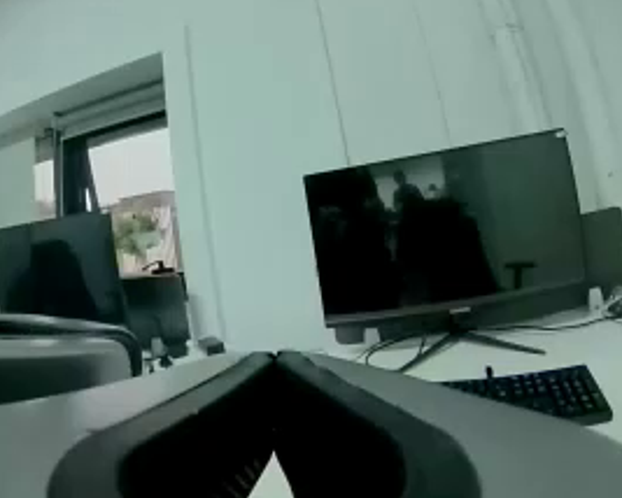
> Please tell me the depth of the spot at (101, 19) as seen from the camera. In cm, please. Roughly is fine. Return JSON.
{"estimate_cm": 113}
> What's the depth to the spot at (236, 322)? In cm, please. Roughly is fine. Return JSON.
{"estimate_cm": 114}
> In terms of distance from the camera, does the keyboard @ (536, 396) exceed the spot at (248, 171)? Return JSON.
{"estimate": false}
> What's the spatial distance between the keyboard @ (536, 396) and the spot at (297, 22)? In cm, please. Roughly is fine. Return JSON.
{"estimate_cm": 118}
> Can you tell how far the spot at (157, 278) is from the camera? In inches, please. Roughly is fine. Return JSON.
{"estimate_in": 41}
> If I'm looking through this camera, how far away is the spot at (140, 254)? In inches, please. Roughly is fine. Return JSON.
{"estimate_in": 63}
